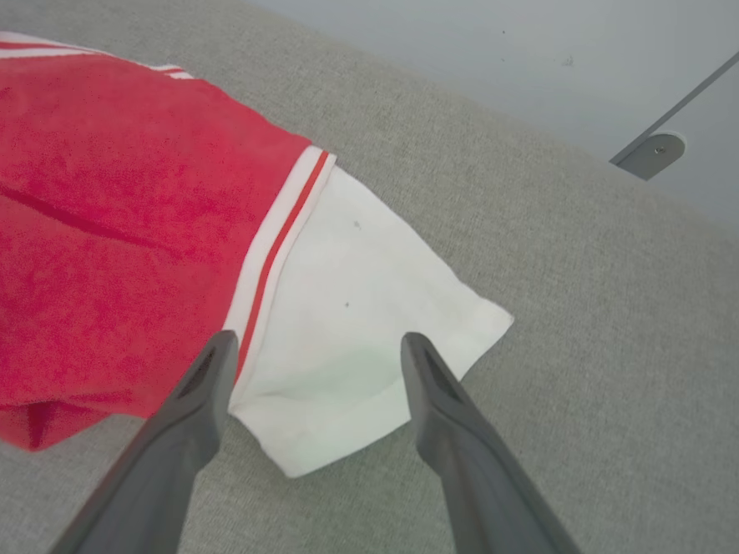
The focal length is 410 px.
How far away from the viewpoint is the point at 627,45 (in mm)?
366

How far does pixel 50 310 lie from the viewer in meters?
0.128

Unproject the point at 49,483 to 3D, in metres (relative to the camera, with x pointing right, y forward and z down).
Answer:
(-0.129, 0.146, 0.084)

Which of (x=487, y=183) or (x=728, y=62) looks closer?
(x=487, y=183)

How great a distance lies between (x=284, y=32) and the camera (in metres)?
0.299

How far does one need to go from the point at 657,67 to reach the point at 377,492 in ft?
1.322

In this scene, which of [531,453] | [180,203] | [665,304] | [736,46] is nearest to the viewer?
[180,203]

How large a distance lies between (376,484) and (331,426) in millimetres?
37

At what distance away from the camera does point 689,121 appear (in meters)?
0.399

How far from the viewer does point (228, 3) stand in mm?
305

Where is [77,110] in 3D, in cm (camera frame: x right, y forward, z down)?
(-11.2, 14.9, -6.5)

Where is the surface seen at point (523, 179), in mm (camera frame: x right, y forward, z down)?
(92, 269, -59)

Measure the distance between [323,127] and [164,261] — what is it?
148mm

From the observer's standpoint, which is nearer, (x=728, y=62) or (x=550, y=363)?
(x=550, y=363)

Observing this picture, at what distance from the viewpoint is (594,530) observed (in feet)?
0.601

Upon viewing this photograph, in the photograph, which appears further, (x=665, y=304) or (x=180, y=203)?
(x=665, y=304)

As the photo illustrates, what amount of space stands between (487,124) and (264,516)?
0.264 metres

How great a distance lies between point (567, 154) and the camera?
0.948 feet

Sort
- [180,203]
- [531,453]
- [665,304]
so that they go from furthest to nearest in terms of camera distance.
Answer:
[665,304]
[531,453]
[180,203]

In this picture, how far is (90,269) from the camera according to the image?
0.135 m

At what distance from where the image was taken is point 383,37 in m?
0.425

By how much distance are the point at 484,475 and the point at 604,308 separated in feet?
0.640
